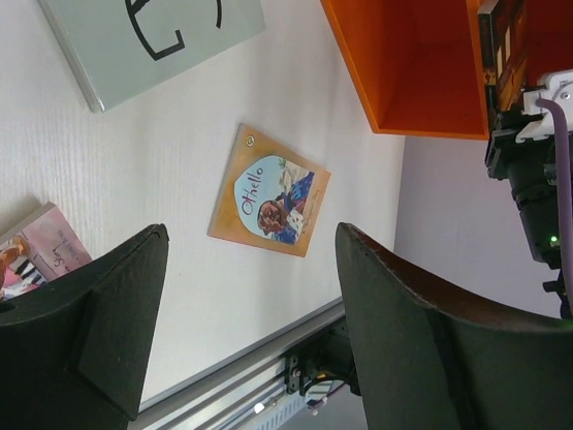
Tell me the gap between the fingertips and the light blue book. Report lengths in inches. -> 10.1 inches.
